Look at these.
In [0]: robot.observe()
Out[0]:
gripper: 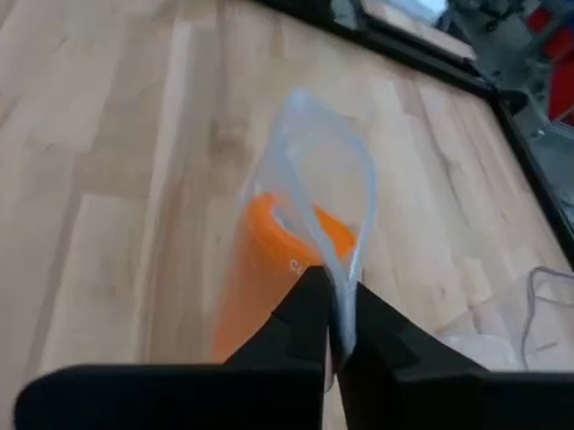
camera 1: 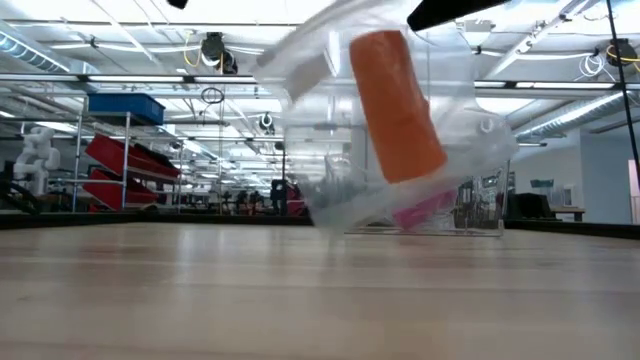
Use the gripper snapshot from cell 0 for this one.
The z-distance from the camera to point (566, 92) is two hundred fifty-four centimetres.
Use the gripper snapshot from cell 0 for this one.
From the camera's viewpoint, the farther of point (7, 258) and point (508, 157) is point (508, 157).
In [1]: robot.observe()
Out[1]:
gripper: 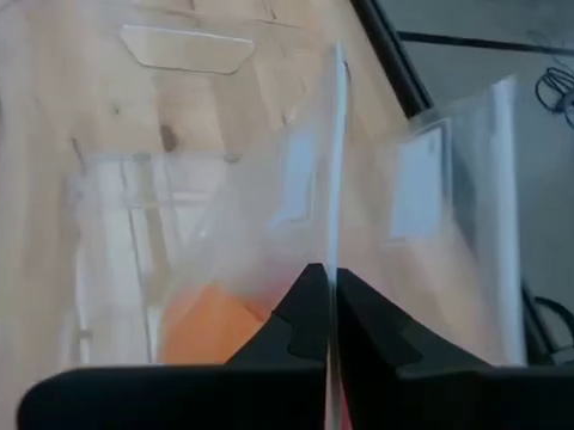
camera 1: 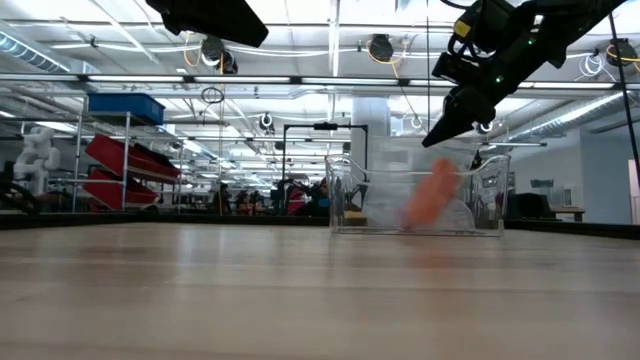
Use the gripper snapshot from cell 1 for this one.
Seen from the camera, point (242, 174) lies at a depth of twenty-nine centimetres.
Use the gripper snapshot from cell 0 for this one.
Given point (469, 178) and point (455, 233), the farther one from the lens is point (469, 178).
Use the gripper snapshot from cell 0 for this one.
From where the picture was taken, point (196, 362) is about twenty-four centimetres away.
